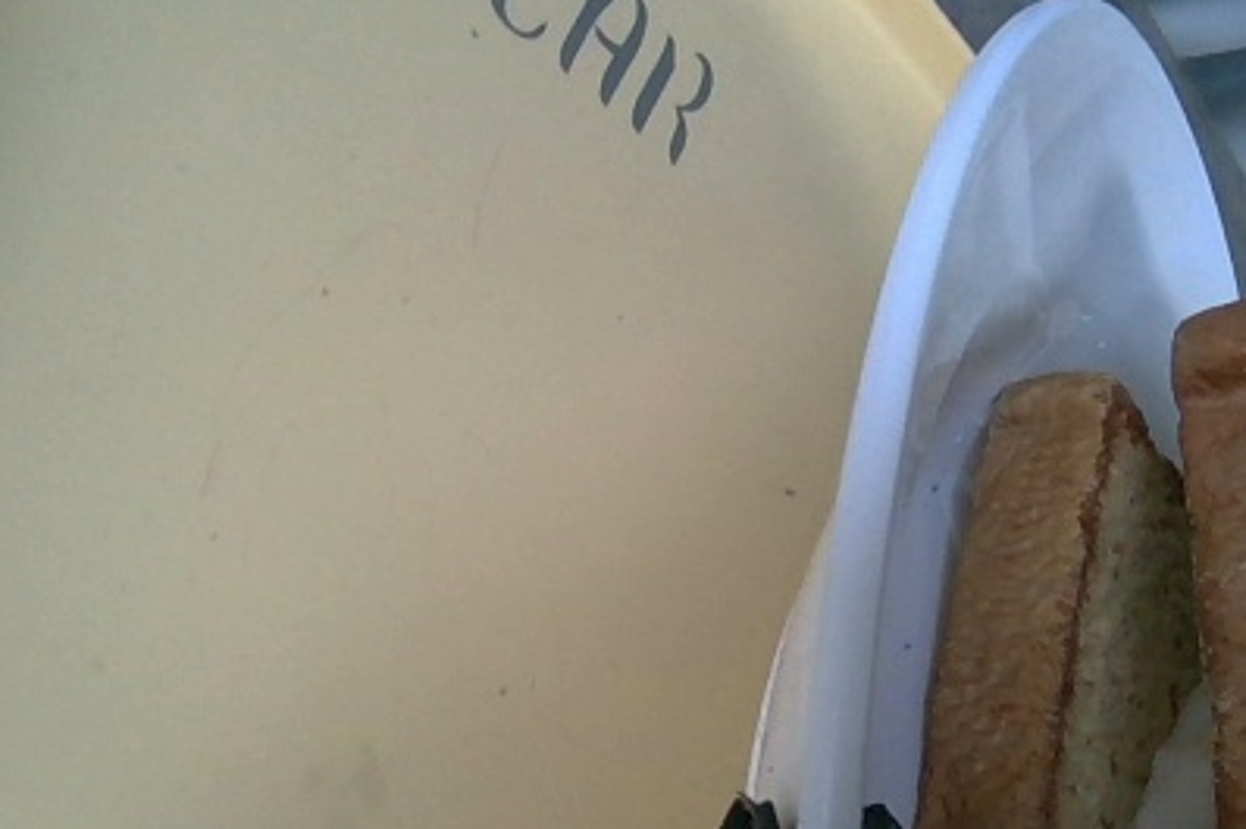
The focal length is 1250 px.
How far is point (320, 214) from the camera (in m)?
0.151
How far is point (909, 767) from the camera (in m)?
0.133
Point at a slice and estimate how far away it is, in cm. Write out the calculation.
Position in the image: (1072, 658)
Edge pixels: (934, 672), (1177, 719)
Size in the image = √((1177 − 934)² + (719 − 672)²) = 248 px
True size ≈ 2.7 cm
Distance = focal length × true size / size in the image = 1250 × 2.7 / 248 = 13.6 cm
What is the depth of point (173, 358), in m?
0.134
